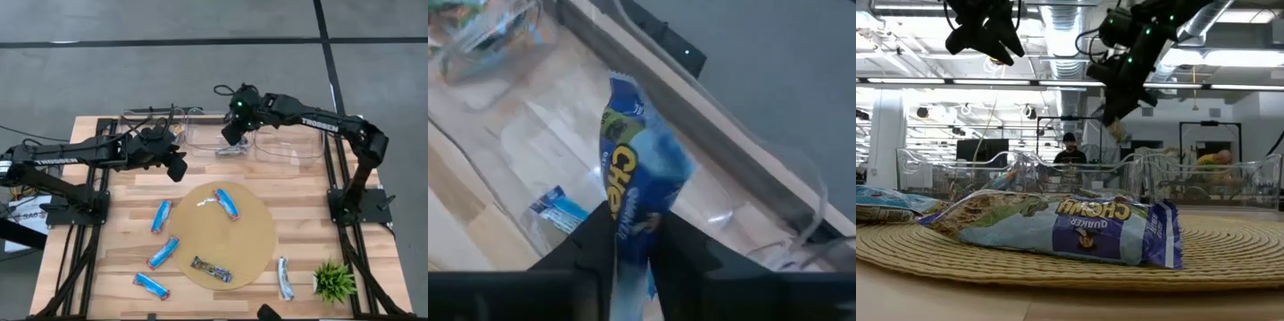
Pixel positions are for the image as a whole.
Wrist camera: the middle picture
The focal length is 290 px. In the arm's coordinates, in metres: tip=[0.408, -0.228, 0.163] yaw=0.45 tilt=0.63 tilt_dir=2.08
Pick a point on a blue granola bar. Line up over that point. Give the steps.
Blue granola bar: at (630, 179)
Where the gripper would land: (630, 211)
Error right in the image ~ -0.001 m
Error up in the image ~ 0.005 m
Image right, in the arm's axes = (cos(yaw), sin(yaw)) = (cos(0.45), sin(0.45)) = (0.900, 0.435)
Image up, in the arm's axes = (-sin(yaw), cos(yaw)) = (-0.435, 0.900)
Move = error right * image right + error up * image up = -0.001 * (0.900, 0.435) + 0.005 * (-0.435, 0.900) = (-0.003, 0.004) m
Goal = tip + move = (0.408, -0.228) + (-0.003, 0.004) = (0.405, -0.224) m
Distance to move = sqrt((-0.003)**2 + 0.004**2) = 0.005 m
Lined up to begin with (within 0.02 m)? 0.005 < 0.02, so yes
